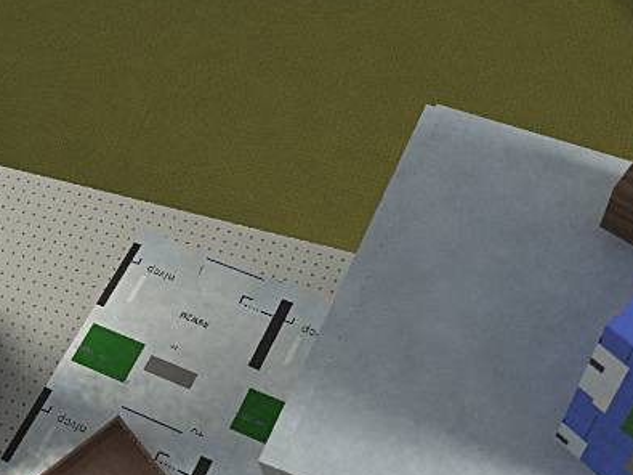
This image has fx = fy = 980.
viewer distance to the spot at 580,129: 190.4 centimetres
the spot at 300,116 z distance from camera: 195.8 centimetres
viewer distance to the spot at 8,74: 205.8 centimetres
